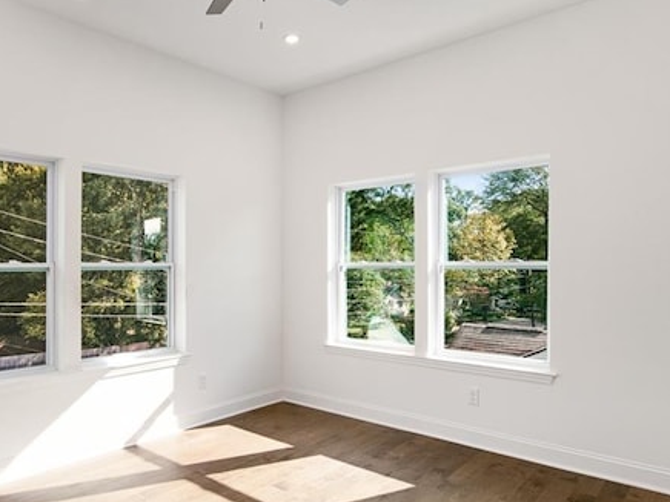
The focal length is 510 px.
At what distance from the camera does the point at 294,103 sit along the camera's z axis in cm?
515

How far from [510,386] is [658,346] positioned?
3.12ft

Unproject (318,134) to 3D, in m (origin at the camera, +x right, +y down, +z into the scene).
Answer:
(-0.17, -1.12, 4.95)

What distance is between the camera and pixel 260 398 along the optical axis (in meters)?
4.86

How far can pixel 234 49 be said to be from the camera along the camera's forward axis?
4077 mm

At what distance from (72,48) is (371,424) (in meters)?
3.72

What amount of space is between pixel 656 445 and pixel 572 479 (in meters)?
0.53

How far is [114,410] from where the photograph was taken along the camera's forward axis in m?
3.66

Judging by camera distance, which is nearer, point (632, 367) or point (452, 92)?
point (632, 367)

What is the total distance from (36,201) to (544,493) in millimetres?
3789

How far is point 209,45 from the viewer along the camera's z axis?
156 inches

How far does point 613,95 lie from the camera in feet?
11.3

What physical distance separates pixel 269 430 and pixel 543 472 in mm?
2022

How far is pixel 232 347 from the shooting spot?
15.2ft

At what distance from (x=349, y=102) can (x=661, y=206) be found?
2.58 m

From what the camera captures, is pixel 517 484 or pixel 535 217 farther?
pixel 535 217

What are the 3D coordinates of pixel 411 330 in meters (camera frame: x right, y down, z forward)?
(0.64, 0.69, 4.45)

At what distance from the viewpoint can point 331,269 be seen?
489 cm

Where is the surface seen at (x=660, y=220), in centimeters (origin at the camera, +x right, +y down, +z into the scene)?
(194, -18, 326)

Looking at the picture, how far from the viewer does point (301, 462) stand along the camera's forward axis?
349cm

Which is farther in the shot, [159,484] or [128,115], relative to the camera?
[128,115]
